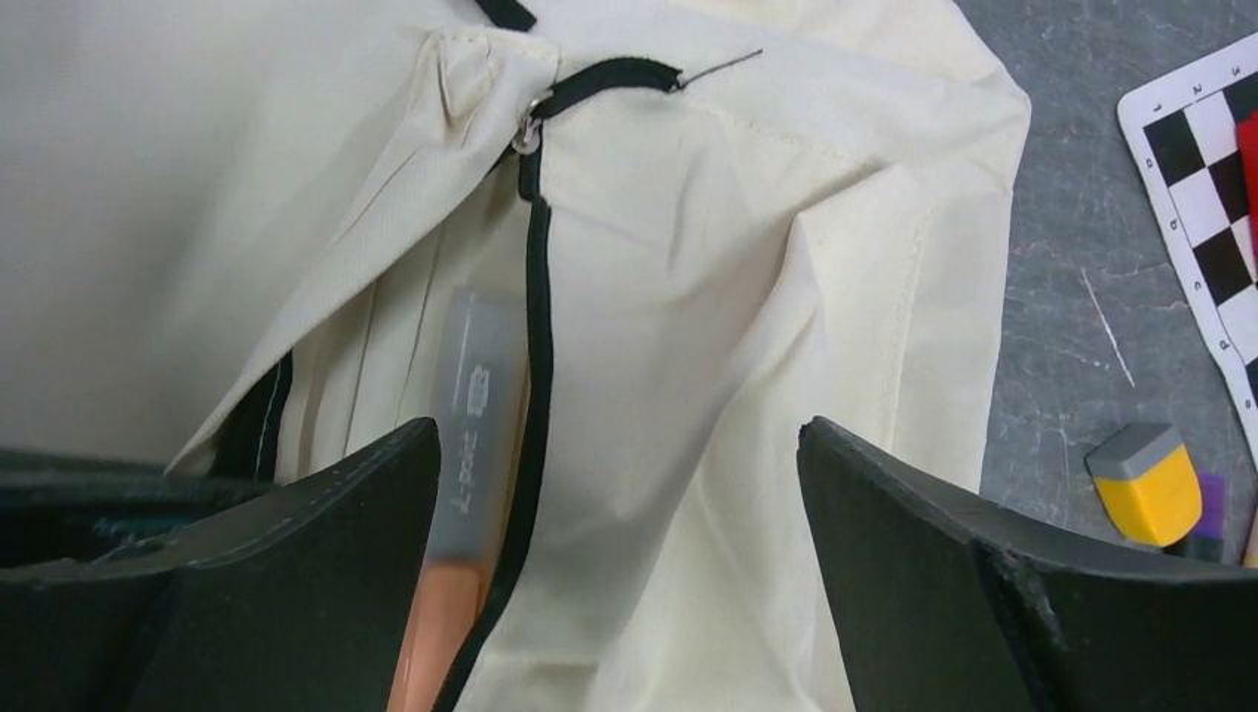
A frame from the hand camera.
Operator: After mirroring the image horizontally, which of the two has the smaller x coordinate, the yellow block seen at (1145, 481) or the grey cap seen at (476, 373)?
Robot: the yellow block
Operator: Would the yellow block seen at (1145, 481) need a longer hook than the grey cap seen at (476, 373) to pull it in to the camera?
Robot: yes
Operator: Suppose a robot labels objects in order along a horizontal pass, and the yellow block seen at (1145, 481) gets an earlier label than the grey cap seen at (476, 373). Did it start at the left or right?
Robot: right
